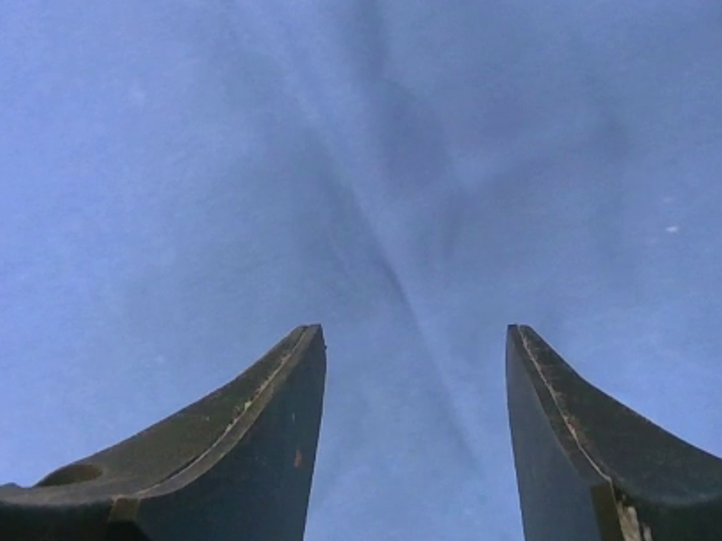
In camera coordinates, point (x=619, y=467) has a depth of 73 mm.
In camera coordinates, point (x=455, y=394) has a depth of 230 mm.
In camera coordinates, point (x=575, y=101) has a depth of 187 mm.
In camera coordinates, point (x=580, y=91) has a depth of 185 mm.
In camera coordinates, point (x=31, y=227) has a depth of 236 mm.
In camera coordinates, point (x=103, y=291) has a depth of 240 mm.
